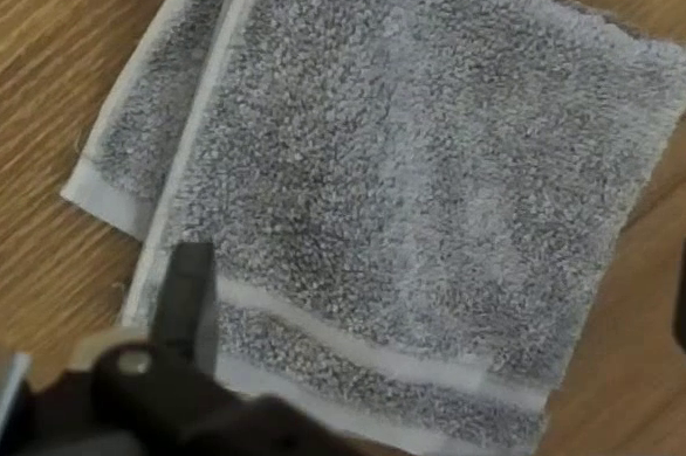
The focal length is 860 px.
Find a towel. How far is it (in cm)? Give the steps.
Pixel: (403, 154)
Edge pixels: (126, 66), (599, 280)
Size in the image = sqrt((599 - 126)**2 + (280 - 66)**2) = 519 px
True size ~ 19.0 cm
Depth = focal length * true size / size in the image = 860 * 19.0 / 519 = 31.5 cm
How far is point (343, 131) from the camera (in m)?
0.293
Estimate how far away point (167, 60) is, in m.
0.282
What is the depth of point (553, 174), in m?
0.306
